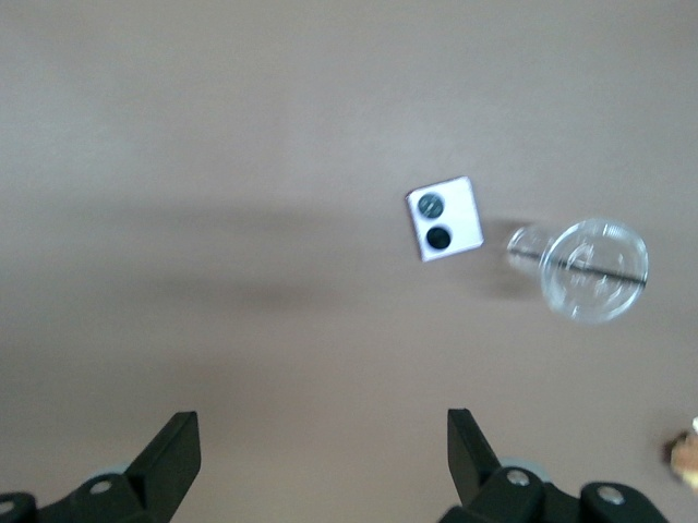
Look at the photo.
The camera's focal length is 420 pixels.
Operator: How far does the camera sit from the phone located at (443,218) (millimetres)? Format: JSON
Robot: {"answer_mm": 513}
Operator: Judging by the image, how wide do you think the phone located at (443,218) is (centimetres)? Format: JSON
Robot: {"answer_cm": 7.9}
